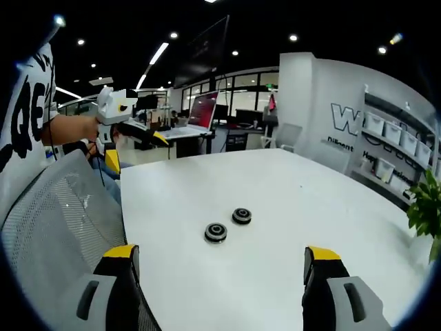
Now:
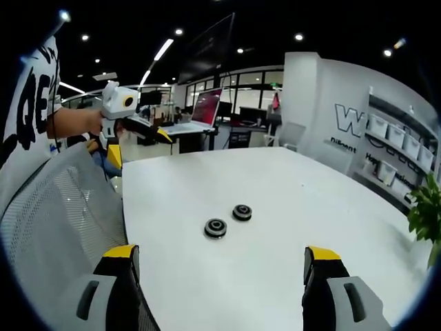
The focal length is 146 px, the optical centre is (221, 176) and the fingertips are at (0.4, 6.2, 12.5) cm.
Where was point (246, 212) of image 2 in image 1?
[245, 216]
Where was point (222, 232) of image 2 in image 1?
[223, 236]
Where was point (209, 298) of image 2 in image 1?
[211, 301]
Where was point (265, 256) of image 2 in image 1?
[265, 258]
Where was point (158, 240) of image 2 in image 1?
[158, 244]
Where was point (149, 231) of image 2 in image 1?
[149, 235]
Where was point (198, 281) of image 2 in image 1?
[200, 285]
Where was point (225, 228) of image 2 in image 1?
[225, 232]
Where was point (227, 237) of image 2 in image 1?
[227, 241]
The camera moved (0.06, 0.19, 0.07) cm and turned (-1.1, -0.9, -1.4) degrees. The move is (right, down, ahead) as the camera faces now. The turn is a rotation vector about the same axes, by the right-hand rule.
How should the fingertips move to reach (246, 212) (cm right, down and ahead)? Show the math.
In image 1: (245, 216)
Lens distortion: small
Without the rotation = (245, 216) rotated by (1.1, 0.9, 1.4) degrees = (246, 214)
Disparity in y = 214 − 212 = 2 px, too small to triangulate
Depth ≈ 31.6 cm
Right of the camera ≈ 5.5 cm
Down from the camera ≈ 8.2 cm
From the fingertips = (right, down, depth) − fingertips = (5.5, 8.2, 31.6) − (0.4, 6.2, 12.5) = (5.1, 2.0, 19.1) cm
Would the fingertips close on that exact spot? no
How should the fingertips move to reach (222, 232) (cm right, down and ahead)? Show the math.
In image 1: (223, 236)
Lens distortion: small
Without the rotation = (223, 236) rotated by (1.1, 0.9, 1.4) degrees = (224, 233)
Disparity in x = 224 − 222 = 2 px, too small to triangulate
Depth ≈ 25.6 cm
Right of the camera ≈ 0.2 cm
Down from the camera ≈ 10.4 cm
From the fingertips = (right, down, depth) − fingertips = (0.2, 10.4, 25.6) − (0.4, 6.2, 12.5) = (-0.2, 4.2, 13.1) cm
Would the fingertips close on that exact spot? no
